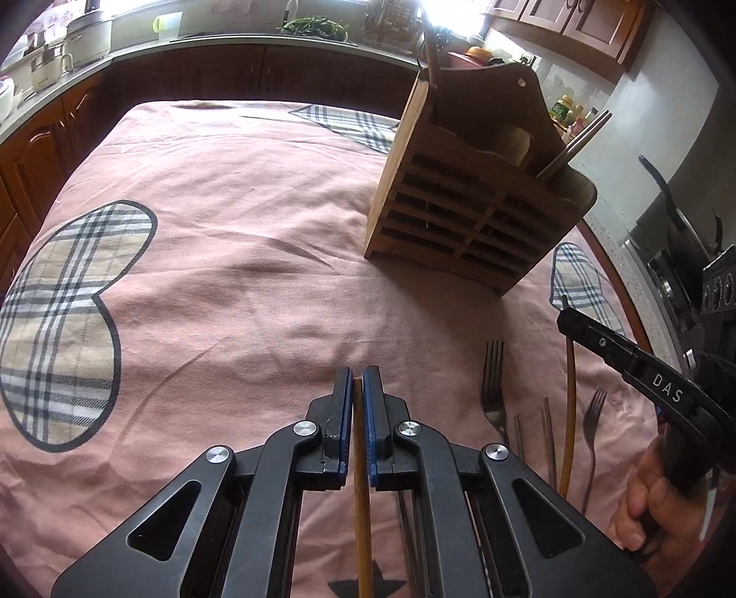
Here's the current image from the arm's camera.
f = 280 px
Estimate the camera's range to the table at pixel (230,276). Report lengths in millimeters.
about 174mm

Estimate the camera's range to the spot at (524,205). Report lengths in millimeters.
about 162mm

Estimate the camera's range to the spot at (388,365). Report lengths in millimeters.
about 174mm

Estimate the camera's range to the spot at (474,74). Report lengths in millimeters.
about 140mm

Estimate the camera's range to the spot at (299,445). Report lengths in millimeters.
about 70mm

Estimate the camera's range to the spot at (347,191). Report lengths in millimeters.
about 256mm

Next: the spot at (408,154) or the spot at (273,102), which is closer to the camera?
the spot at (408,154)

